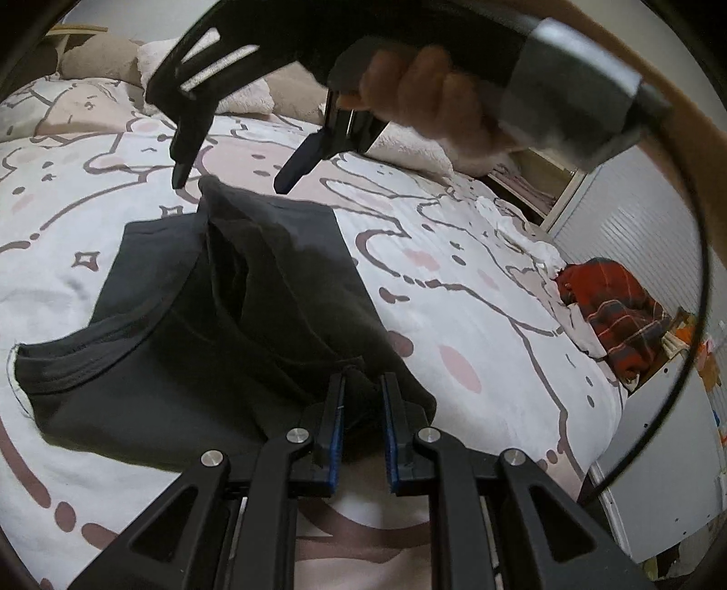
Is the dark grey t-shirt near column 218, row 317 in excess of 6 centimeters from the lens? -> Yes.
Of the surface at column 170, row 213 and the surface at column 195, row 97, which lies nearer to the camera? Answer in a sentence. -> Comparing how far the surface at column 170, row 213 and the surface at column 195, row 97 are from the camera, the nearer is the surface at column 195, row 97.
Which is the more faraway one, the surface at column 205, row 127 or the surface at column 453, row 439? Answer in a sentence. -> Between the surface at column 453, row 439 and the surface at column 205, row 127, the one that lies farther from the camera is the surface at column 205, row 127.
Depth reading at the surface at column 335, row 136? Answer in a sentence. -> The distance between the camera and the surface at column 335, row 136 comes out to 16.0 centimeters.
How much distance separates the camera from the surface at column 130, row 293? Answer in a sentence. -> The distance from the camera to the surface at column 130, row 293 is 12.3 centimeters.
